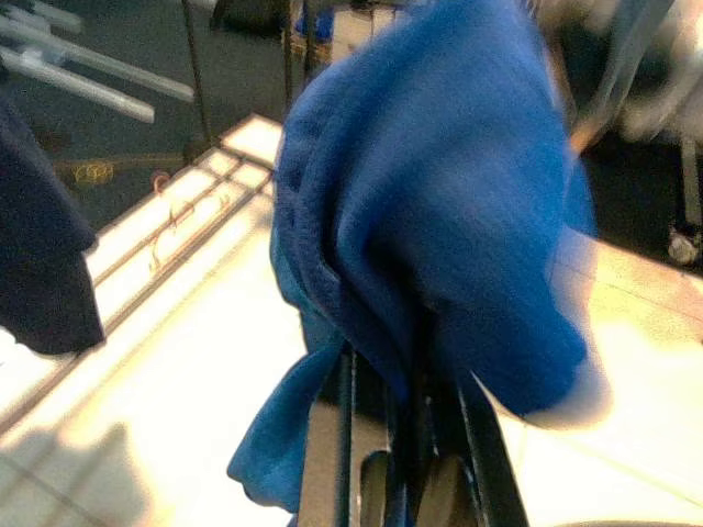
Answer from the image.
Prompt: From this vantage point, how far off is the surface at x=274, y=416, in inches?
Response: About 4.0 in

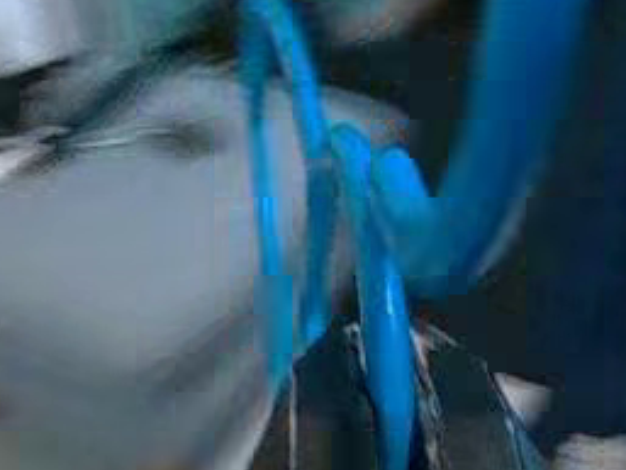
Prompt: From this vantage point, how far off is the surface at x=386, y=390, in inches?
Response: About 3.3 in

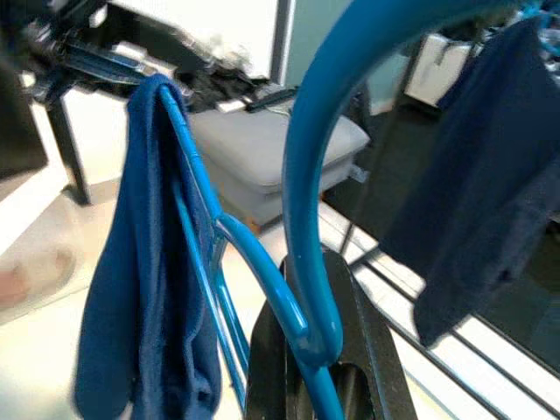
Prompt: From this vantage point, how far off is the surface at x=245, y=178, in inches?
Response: About 36.3 in

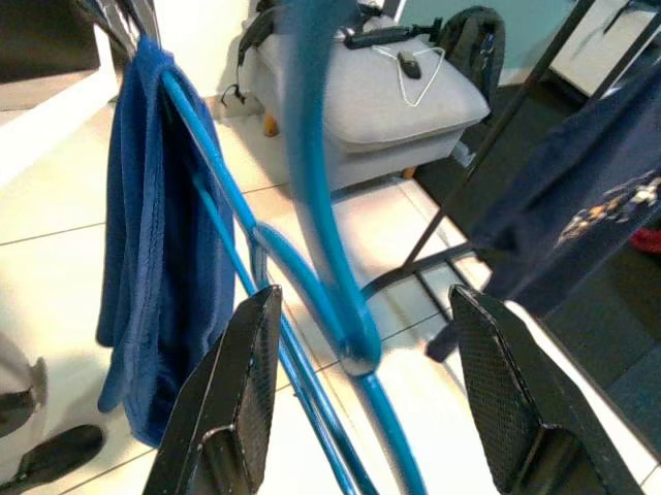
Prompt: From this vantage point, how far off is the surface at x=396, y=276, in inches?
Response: About 37.3 in

